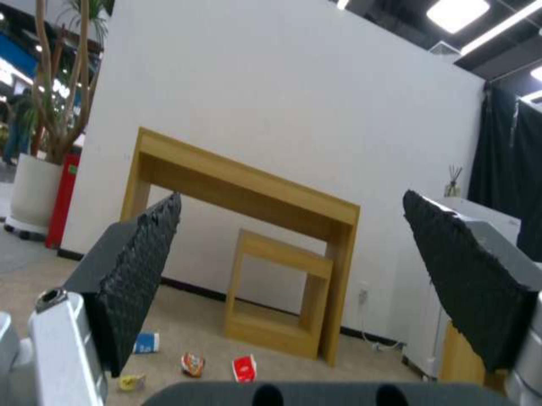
| the point at (361, 288) compared to the point at (96, 124), nearer | the point at (96, 124) |
| the point at (295, 296) depth | 7.0 feet |
| the point at (319, 183)–the point at (270, 233) distance | 1.6 feet |
| Euclidean distance the point at (96, 124) to the point at (361, 288) | 7.3 feet |
| the point at (295, 296) to the point at (193, 49) straight line | 5.3 feet |
